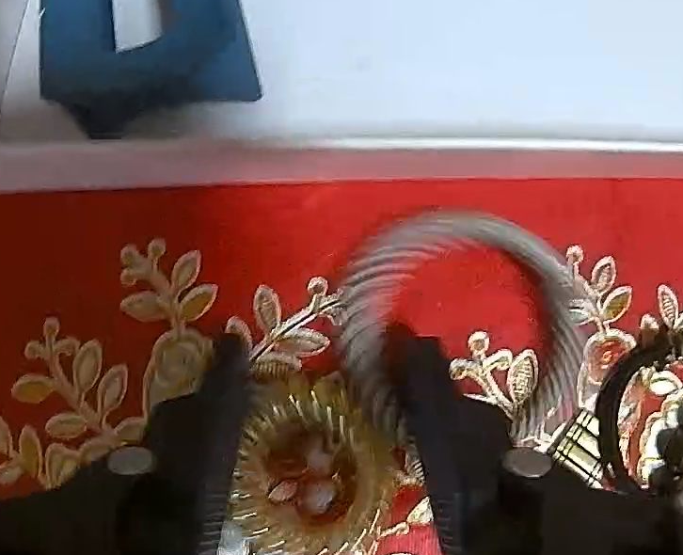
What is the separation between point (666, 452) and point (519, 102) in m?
0.101

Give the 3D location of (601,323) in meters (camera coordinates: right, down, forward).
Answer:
(0.065, 0.012, 0.135)

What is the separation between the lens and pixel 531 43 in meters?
0.147

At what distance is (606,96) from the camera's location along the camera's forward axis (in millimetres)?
145

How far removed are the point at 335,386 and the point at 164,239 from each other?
5.4 centimetres

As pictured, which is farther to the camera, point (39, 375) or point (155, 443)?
point (39, 375)

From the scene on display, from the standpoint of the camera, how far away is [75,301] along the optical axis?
0.433 ft

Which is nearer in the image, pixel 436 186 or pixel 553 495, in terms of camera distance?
pixel 553 495

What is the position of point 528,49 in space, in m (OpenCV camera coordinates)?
(0.052, -0.062, 0.146)

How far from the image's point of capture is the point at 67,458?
0.125 m

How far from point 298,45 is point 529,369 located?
0.331 feet

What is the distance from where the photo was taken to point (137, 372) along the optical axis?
5.09 inches

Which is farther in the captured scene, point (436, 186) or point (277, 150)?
point (436, 186)

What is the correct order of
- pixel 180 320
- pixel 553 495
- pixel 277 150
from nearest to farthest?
1. pixel 553 495
2. pixel 277 150
3. pixel 180 320

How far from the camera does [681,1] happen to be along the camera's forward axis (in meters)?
0.153

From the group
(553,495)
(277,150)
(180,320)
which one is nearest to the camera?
(553,495)

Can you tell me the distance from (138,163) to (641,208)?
0.127m

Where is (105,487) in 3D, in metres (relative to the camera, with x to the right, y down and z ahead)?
(-0.034, 0.031, 0.075)

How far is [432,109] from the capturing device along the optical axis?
0.142 metres

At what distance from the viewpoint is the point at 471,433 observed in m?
0.091

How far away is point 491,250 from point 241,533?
0.089 meters

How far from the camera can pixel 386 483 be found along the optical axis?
0.416ft

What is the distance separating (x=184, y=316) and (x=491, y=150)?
7.8cm
